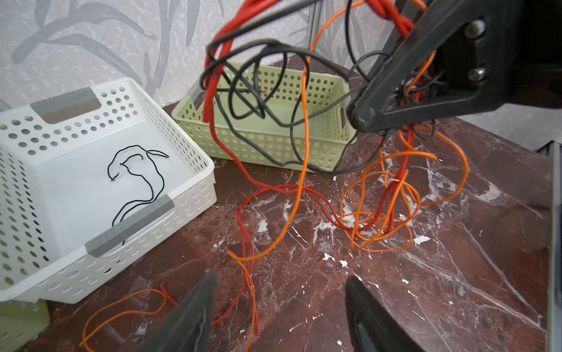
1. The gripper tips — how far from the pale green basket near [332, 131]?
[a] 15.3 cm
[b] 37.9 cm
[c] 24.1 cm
[b]
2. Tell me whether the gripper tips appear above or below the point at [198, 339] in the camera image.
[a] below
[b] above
[b]
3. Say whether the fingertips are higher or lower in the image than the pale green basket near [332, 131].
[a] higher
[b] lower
[b]
